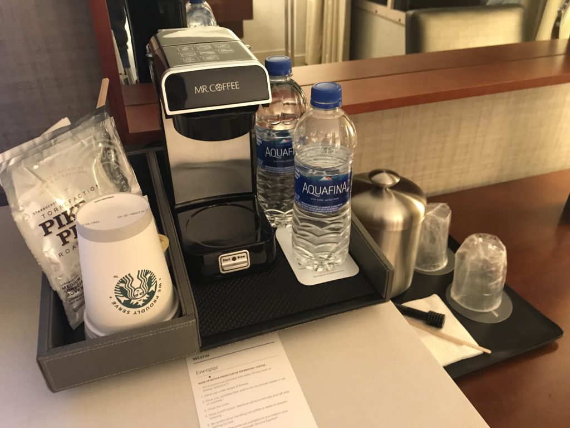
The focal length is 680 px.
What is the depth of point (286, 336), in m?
0.686
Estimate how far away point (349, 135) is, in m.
0.790
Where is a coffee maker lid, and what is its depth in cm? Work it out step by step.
Location: (207, 70)
Opposite edges: (148, 53), (269, 88)
Span in pixels = sqrt((269 - 148)^2 + (88 - 53)^2) = 126 px
True span: about 11.7 cm
Distance from the camera = focal length * true span / span in pixels = 680 * 11.7 / 126 = 63.1 cm
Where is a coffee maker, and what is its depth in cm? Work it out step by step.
Location: (212, 148)
Opposite edges: (196, 28), (229, 275)
Span in pixels = sqrt((229 - 196)^2 + (275 - 28)^2) = 249 px
True span: about 25.7 cm
Distance from the camera = focal length * true span / span in pixels = 680 * 25.7 / 249 = 70.2 cm
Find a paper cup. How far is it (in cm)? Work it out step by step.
Location: (122, 266)
Opposite edges: (111, 195), (133, 327)
Span in pixels = sqrt((133 - 111)^2 + (327 - 195)^2) = 134 px
True span: about 11.9 cm
Distance from the camera = focal length * true span / span in pixels = 680 * 11.9 / 134 = 60.4 cm
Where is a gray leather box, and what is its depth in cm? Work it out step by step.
Location: (180, 331)
Opposite edges: (40, 343), (384, 257)
Span in pixels = sqrt((384 - 40)^2 + (343 - 257)^2) = 355 px
True span: about 32.8 cm
Distance from the camera = focal length * true span / span in pixels = 680 * 32.8 / 355 = 62.8 cm
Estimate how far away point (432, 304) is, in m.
0.868
